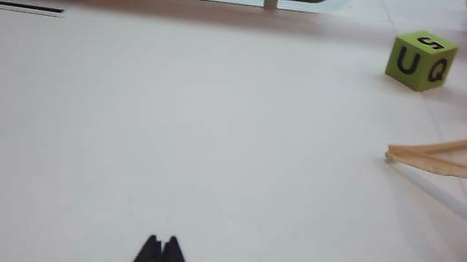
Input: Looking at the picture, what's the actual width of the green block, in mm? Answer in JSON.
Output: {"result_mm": 69}
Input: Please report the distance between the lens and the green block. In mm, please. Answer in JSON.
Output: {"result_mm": 478}
